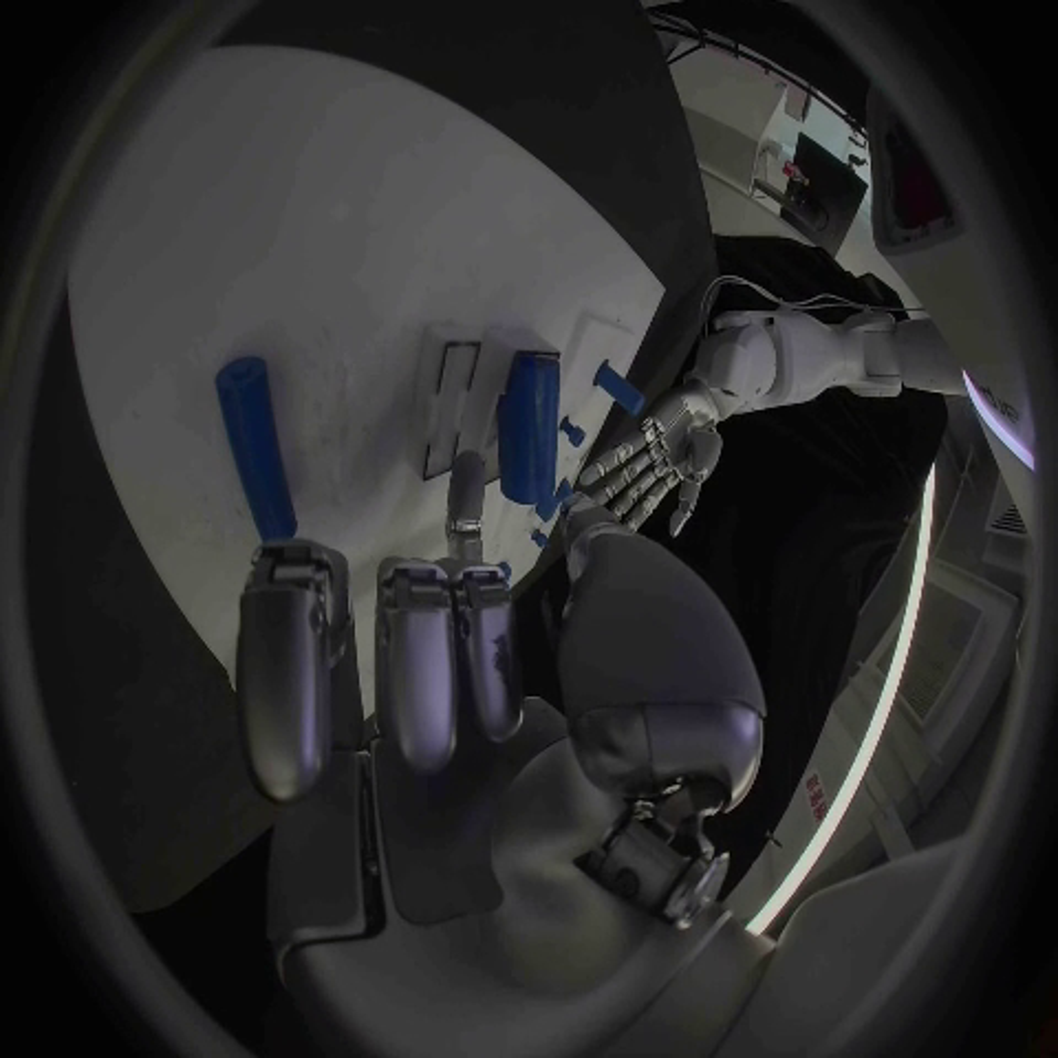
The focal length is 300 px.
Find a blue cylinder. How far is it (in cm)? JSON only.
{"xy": [527, 417], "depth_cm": 13.4}
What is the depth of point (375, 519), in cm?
13.7
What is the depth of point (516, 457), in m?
0.143
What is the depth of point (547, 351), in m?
0.138
